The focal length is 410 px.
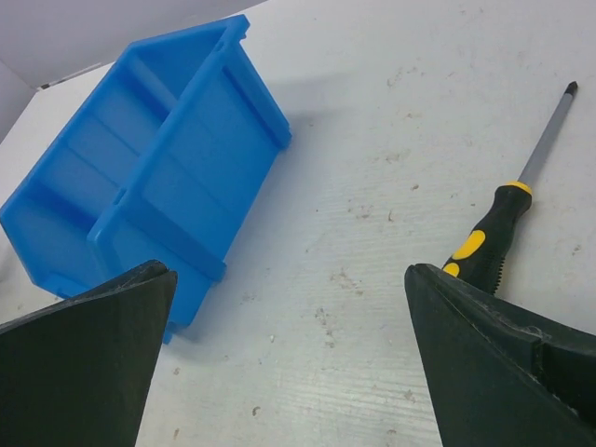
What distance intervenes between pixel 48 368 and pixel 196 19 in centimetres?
69.8

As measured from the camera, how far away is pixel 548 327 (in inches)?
3.38

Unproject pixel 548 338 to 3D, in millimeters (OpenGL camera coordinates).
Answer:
(48, -22, -78)

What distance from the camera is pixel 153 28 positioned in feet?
2.268

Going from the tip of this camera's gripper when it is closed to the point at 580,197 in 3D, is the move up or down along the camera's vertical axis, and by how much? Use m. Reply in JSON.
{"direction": "up", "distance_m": 0.033}

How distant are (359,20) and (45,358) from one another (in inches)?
17.83

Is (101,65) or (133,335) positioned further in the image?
(101,65)

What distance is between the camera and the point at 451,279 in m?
0.120

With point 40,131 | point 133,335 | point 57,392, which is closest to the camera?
point 57,392

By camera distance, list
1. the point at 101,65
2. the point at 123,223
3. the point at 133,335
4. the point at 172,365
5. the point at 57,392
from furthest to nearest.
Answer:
the point at 101,65
the point at 172,365
the point at 123,223
the point at 133,335
the point at 57,392

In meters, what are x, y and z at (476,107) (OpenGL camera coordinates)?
(0.133, 0.087, -0.301)

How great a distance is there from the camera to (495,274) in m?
0.216

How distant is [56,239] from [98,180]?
6.4 cm

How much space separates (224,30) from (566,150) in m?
0.256

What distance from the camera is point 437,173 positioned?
286 mm

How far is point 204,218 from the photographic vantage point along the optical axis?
0.309 metres

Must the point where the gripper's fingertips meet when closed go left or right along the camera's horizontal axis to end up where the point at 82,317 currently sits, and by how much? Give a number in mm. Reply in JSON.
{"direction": "left", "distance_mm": 45}

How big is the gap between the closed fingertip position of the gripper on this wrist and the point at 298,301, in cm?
13.7

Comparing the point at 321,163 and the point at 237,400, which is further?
the point at 321,163

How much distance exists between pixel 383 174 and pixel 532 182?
0.100m

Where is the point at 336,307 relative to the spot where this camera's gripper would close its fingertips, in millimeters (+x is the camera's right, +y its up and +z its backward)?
(29, -37, -116)

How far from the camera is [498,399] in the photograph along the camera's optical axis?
0.278ft

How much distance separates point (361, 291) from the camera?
0.264 meters

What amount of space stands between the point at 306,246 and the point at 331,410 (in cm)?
11.6

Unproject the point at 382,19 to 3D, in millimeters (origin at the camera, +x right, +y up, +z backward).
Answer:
(88, 212, -417)

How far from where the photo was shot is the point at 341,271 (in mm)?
279

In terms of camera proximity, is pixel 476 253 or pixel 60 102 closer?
pixel 476 253
